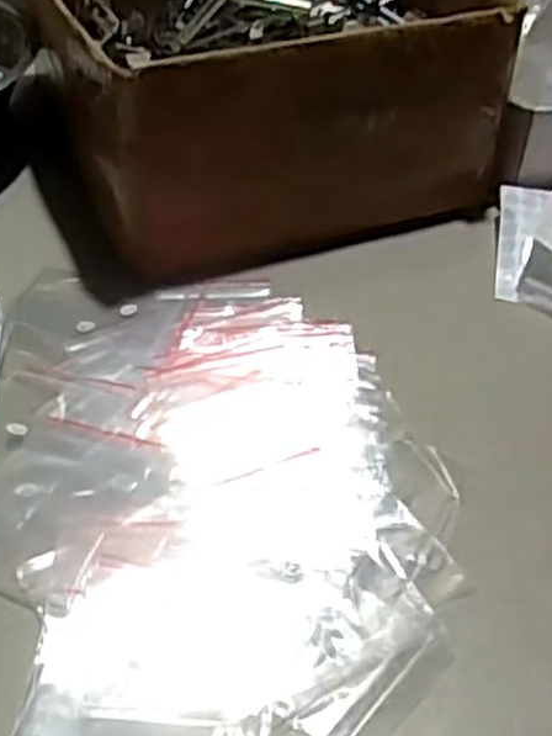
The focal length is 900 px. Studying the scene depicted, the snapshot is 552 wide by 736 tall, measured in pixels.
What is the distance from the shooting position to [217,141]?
505 millimetres

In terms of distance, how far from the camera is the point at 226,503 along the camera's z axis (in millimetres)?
408

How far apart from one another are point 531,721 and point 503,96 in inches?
14.84

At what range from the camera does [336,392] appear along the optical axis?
0.46m

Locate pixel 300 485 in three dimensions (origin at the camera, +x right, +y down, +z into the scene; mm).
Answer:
(11, 55, 419)

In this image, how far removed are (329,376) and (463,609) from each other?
5.58 inches

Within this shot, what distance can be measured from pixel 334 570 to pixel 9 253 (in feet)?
0.98

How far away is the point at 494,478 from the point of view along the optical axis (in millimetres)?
431

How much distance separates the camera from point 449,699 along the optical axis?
34.4cm

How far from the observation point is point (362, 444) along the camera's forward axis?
0.44 m

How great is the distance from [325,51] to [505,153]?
0.508ft

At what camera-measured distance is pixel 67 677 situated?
1.103 ft

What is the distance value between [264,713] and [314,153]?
321mm

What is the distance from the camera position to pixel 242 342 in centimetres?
48.8

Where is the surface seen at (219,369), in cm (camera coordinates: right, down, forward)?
(-2.9, 0.1, 46.8)

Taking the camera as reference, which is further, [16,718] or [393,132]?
[393,132]

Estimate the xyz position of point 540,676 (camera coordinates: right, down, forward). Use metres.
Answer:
(0.103, 0.121, 0.353)

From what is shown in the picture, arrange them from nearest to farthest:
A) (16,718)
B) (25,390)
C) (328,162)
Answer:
(16,718) → (25,390) → (328,162)

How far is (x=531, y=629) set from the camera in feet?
1.22

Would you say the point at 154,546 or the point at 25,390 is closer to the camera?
the point at 154,546

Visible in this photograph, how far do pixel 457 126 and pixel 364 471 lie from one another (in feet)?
0.82

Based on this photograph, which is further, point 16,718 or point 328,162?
point 328,162

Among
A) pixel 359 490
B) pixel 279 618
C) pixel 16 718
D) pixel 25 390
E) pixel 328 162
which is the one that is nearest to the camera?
pixel 16 718
